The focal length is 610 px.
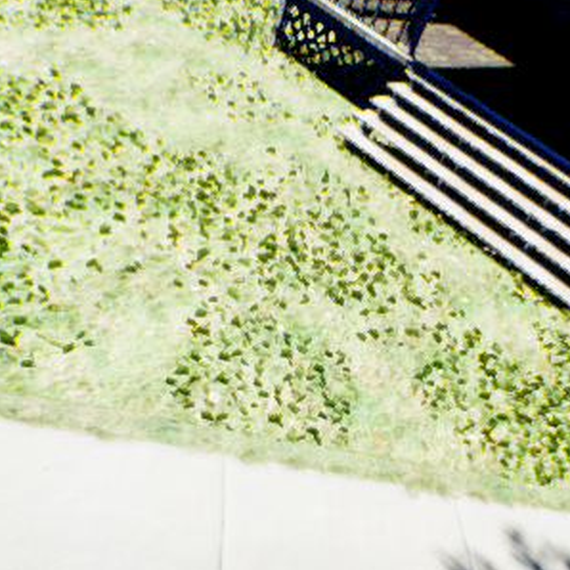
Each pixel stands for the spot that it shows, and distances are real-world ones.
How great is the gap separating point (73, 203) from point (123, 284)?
1.09 metres

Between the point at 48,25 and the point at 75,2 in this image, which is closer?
the point at 48,25

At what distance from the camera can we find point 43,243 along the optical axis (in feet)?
17.4

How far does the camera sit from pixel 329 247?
6.83 m

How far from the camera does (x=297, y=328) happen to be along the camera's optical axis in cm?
556

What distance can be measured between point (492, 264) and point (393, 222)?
1.41 metres

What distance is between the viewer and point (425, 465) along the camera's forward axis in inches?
184

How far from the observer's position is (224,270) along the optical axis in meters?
5.88

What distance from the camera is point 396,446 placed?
478 centimetres

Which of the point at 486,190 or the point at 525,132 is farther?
the point at 486,190

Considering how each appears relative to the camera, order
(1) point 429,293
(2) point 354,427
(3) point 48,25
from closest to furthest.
(2) point 354,427
(1) point 429,293
(3) point 48,25

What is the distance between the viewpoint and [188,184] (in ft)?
22.2

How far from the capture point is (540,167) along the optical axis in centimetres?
885

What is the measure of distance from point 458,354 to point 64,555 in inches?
159

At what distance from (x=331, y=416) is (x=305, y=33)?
8119 mm

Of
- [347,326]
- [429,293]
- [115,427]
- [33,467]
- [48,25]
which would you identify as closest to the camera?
[33,467]

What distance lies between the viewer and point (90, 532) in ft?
11.1

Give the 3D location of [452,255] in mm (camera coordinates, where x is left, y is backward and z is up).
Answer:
(-2125, -7671, 335)

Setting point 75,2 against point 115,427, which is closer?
point 115,427

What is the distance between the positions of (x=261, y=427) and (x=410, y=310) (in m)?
2.53

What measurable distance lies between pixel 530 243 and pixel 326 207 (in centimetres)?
272

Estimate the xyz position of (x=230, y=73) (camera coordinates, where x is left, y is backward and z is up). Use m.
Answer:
(0.77, -9.79, 3.08)

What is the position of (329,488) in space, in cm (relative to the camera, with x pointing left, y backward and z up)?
(-32, -412, -144)
